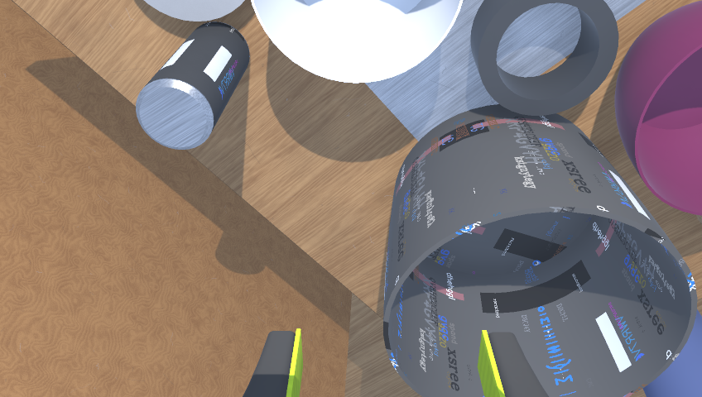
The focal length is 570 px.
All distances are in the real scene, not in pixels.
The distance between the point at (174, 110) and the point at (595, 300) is 40.4 cm.
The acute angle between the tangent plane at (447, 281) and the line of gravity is 5°.
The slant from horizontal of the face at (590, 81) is 1°.
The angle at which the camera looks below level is 56°.
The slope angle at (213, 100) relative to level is 90°.
